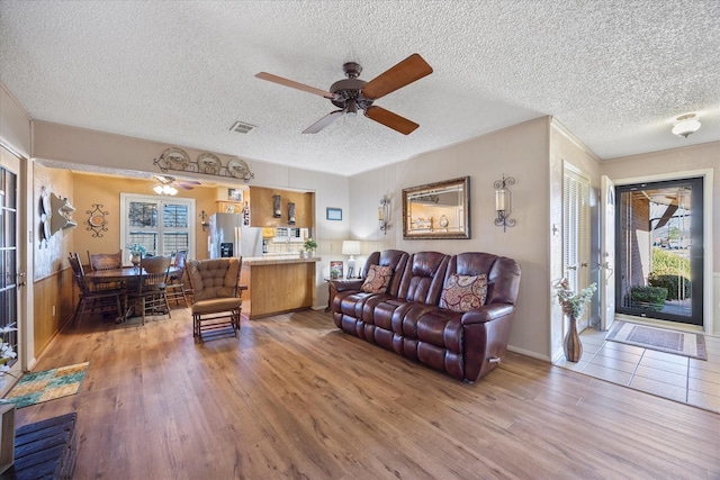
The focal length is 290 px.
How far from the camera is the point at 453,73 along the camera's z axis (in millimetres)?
2281

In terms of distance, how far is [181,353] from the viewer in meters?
3.38

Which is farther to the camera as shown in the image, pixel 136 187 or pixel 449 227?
pixel 136 187

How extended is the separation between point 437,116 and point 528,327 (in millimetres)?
2523

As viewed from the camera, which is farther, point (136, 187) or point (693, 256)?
point (136, 187)

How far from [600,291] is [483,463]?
148 inches

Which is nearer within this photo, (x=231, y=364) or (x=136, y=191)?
(x=231, y=364)

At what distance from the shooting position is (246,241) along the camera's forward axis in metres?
5.73

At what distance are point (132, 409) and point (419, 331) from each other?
250cm

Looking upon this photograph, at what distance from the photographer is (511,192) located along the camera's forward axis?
3.39 m

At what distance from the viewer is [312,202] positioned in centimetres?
560

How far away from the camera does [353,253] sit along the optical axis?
5340 millimetres

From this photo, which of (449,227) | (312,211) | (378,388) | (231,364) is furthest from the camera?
(312,211)

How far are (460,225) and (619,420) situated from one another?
7.84 ft

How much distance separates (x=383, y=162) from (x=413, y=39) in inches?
120

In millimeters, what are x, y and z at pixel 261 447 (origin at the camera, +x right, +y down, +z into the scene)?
(-630, 1332, 1867)

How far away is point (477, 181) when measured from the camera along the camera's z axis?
3732 mm

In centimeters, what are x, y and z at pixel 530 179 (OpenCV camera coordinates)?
(189, -67, 323)

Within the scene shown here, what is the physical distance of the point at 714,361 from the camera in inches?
122

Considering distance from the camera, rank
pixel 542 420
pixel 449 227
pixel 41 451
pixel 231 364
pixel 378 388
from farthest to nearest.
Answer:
1. pixel 449 227
2. pixel 231 364
3. pixel 378 388
4. pixel 542 420
5. pixel 41 451

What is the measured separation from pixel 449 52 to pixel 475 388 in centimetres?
270

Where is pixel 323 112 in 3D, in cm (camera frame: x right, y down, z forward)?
(-37, -130, 298)

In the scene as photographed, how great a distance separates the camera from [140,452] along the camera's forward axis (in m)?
1.83
